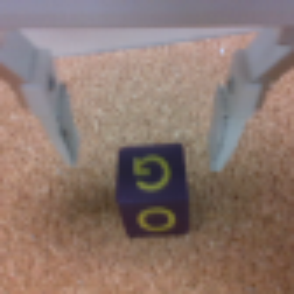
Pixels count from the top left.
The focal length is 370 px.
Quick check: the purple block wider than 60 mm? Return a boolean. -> false
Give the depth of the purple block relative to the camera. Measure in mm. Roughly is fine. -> 176
